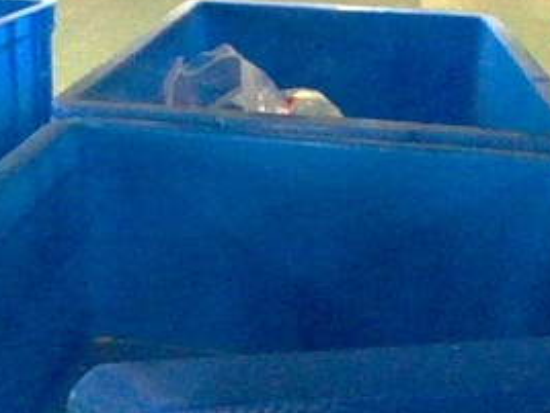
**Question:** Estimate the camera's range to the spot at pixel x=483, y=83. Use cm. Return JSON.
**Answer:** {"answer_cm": 83.6}

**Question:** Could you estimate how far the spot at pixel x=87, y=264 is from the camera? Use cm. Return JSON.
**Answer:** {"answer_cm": 53.7}

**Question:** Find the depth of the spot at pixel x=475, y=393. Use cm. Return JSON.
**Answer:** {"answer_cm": 7.0}

